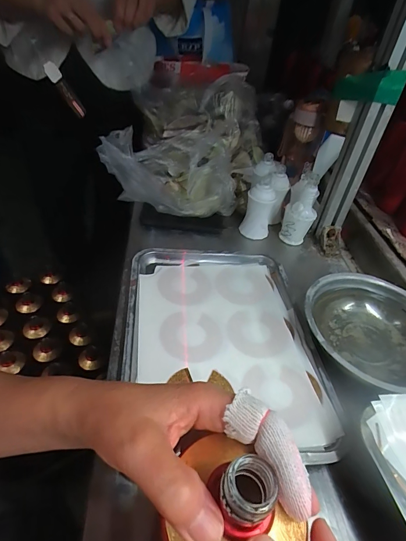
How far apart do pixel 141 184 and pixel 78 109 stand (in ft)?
0.74

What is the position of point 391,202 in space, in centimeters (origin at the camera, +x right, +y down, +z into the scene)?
(44.4, -15.9, 77.1)

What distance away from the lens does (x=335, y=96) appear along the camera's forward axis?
0.58 meters

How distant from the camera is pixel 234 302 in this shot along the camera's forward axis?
1.688 feet

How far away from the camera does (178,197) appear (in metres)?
0.68

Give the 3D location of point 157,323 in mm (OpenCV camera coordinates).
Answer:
(-63, 74, 459)

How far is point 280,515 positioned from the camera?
16.8 cm

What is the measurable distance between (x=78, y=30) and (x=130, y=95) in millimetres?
183

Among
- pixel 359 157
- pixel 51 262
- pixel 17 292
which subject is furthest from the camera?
pixel 51 262

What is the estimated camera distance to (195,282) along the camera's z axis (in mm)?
533

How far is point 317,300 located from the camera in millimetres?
512

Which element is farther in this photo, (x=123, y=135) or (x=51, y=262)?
(x=51, y=262)

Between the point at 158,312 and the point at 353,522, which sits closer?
the point at 353,522

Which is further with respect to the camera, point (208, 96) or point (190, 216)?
point (208, 96)

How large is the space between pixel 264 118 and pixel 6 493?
1.20 m

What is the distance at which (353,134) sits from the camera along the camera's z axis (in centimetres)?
55.9

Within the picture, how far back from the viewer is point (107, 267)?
4.436 ft

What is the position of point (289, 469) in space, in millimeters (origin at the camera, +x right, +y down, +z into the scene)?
(45, 103, 170)

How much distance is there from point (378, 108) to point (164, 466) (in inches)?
23.10

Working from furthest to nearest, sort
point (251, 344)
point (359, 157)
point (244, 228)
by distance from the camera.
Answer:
point (244, 228) → point (359, 157) → point (251, 344)

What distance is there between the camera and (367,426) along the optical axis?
32.3cm

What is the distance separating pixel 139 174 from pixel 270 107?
2.485ft

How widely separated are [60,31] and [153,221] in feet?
1.47
